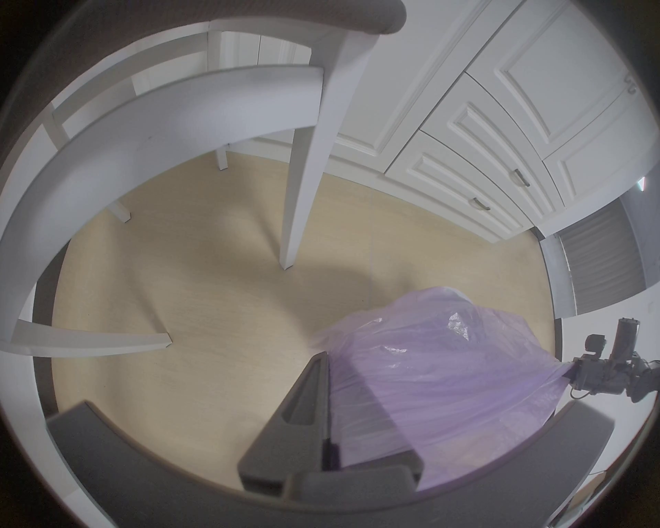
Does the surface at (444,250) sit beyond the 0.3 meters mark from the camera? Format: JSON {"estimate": true}
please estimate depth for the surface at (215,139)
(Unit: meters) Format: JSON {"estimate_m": 0.068}
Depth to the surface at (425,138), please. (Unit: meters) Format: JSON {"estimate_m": 0.368}
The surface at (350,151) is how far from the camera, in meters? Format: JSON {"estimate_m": 0.451}
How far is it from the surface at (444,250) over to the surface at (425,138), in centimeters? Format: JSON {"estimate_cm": 41.3}
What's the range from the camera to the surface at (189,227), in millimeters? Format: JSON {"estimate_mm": 373}
